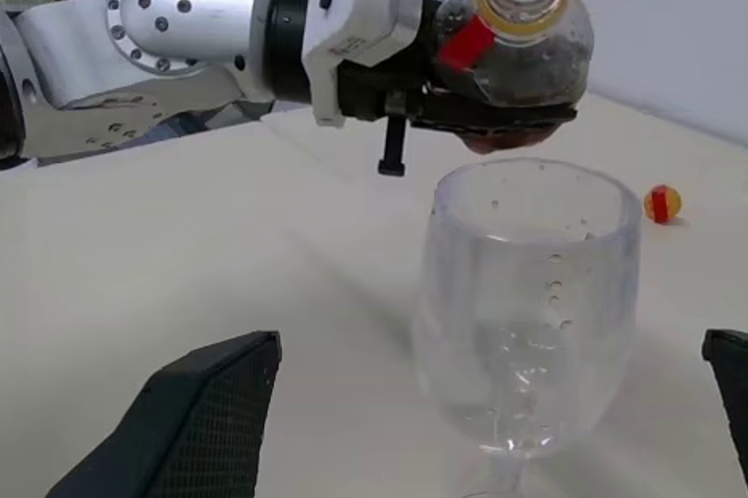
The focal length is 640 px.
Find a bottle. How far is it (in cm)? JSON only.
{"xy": [513, 31], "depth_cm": 22.3}
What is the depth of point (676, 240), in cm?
49.6
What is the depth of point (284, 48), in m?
0.268
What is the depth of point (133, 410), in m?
0.072
